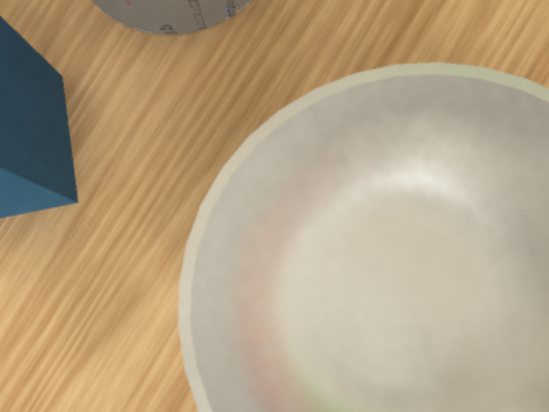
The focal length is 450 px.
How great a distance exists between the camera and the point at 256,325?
12.5 centimetres

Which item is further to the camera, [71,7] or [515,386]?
[71,7]

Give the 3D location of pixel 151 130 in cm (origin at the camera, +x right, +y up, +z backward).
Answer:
(-4.1, 2.5, -14.9)

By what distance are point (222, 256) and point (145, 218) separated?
0.04 metres

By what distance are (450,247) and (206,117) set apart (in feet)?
0.28

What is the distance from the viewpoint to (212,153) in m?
0.15

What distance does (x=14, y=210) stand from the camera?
0.14m

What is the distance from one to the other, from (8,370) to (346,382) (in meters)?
0.11

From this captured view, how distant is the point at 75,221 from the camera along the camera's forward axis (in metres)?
0.14

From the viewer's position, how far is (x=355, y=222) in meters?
0.14

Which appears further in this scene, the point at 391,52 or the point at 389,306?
the point at 391,52

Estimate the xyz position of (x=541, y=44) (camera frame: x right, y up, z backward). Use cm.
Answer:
(8.3, 5.0, -15.0)

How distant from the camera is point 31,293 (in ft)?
0.46

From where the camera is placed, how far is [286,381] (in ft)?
0.40

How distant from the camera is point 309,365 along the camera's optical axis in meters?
0.13

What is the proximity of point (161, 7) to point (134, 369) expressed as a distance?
0.11 metres

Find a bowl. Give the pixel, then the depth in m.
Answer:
(433, 311), 0.131 m
